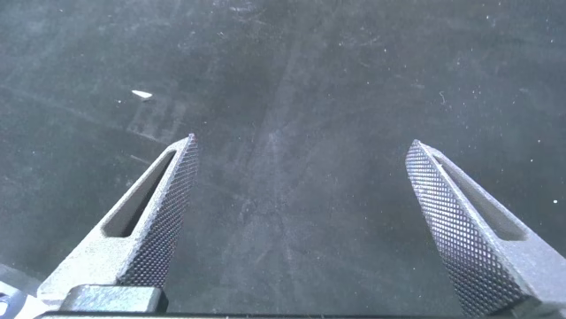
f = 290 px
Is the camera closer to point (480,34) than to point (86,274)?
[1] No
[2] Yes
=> 1
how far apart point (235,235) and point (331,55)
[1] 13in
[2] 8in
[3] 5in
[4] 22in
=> 2
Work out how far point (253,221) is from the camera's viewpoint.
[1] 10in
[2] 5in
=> 1
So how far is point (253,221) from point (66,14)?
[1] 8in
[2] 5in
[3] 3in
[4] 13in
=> 4
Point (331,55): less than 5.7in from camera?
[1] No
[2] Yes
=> 1
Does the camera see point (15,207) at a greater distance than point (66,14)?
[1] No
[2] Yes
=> 1
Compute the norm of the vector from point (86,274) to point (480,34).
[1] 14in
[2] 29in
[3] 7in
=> 1
